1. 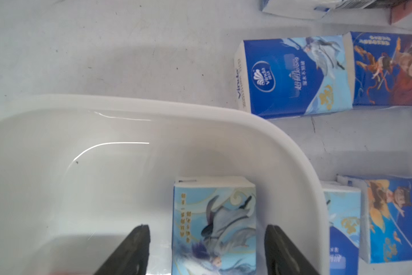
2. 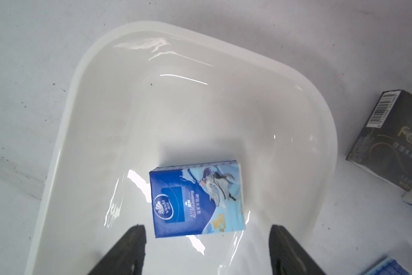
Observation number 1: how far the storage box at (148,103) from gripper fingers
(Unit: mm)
66 millimetres in a straight line.
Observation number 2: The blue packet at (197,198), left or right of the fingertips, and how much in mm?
Best guess: 9 millimetres to the left.
